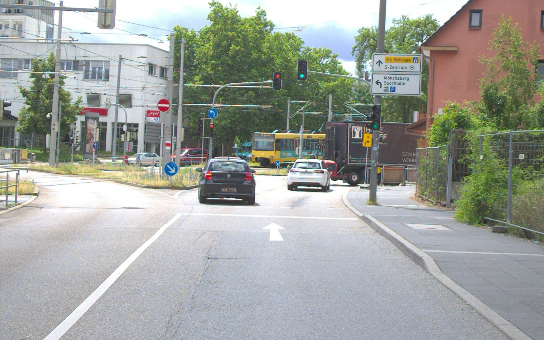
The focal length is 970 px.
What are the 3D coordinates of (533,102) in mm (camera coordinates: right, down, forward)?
(10007, -2430, 36946)

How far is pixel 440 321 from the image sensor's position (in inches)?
356

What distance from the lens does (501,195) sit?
66.2 feet

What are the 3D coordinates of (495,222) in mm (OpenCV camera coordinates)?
(4883, 1200, 21053)

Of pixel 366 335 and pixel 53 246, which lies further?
pixel 53 246

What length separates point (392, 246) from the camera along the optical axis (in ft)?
54.4

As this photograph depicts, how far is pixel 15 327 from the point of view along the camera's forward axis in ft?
27.2

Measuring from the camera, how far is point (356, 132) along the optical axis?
179 ft

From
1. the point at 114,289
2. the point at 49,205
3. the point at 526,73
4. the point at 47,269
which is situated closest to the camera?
the point at 114,289

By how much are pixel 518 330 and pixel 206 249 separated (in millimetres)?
7292

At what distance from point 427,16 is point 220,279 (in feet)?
216

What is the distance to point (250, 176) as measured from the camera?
95.9 feet

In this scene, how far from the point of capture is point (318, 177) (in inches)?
1730

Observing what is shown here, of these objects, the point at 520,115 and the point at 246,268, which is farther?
the point at 520,115

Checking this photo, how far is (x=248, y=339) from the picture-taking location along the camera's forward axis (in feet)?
26.3

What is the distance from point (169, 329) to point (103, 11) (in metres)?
21.9

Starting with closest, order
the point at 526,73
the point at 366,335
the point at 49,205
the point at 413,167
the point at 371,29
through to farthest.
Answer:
the point at 366,335 < the point at 49,205 < the point at 526,73 < the point at 413,167 < the point at 371,29

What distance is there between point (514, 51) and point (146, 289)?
29312 mm

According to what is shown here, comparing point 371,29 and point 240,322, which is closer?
point 240,322

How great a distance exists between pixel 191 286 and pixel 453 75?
112ft

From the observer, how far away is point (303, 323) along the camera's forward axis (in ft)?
29.0

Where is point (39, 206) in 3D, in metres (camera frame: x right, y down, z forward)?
(-6.07, 1.04, 25.51)

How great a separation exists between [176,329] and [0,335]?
1477mm
